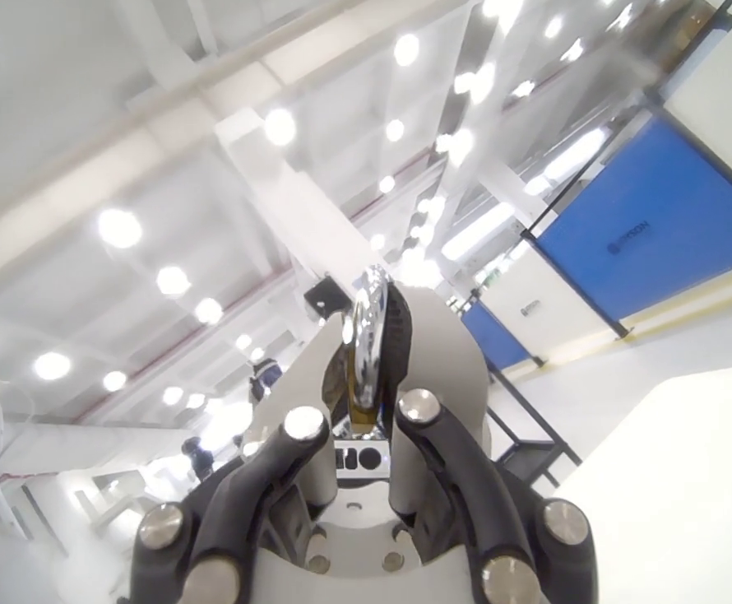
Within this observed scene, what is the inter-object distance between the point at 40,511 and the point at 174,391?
75.06 inches

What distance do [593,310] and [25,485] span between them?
6.18m

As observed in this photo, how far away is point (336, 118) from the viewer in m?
3.44

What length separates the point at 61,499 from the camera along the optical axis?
445.4cm

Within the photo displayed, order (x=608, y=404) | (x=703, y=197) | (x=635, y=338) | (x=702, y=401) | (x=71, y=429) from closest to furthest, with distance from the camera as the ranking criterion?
(x=702, y=401)
(x=703, y=197)
(x=608, y=404)
(x=635, y=338)
(x=71, y=429)

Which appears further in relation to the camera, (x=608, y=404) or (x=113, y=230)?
(x=113, y=230)

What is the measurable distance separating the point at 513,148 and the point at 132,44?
420.8 cm

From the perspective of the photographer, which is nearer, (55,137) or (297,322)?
(55,137)

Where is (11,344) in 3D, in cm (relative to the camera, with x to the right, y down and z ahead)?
(-287.6, 33.9, 315.8)

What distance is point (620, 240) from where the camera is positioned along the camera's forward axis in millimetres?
2628

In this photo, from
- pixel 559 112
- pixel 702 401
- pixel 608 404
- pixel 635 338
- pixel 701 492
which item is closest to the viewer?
pixel 701 492

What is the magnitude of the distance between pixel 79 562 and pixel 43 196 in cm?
419.2

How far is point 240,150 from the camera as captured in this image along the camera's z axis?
2670 mm

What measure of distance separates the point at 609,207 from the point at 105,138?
322.0 centimetres

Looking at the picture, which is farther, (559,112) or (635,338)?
(559,112)

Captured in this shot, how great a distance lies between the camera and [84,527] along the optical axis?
14.641 feet

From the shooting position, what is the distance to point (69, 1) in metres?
1.95

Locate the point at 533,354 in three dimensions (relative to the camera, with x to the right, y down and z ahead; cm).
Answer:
(181.2, 56.4, 415.4)

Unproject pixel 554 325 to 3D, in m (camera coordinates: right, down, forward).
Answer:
(1.837, 0.228, 3.736)

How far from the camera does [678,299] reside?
2604 mm

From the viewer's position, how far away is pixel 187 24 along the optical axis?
2.43 meters

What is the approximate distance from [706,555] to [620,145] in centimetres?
251.6

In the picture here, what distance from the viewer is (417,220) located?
543.1 cm
